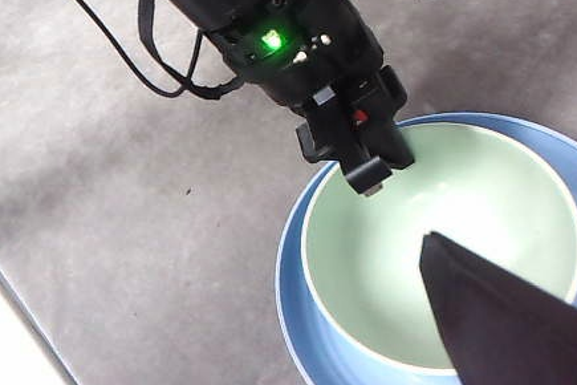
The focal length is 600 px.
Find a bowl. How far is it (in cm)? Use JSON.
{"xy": [476, 189], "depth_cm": 35.9}
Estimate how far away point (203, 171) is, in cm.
47.8
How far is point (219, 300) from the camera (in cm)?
40.8
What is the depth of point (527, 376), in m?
0.089
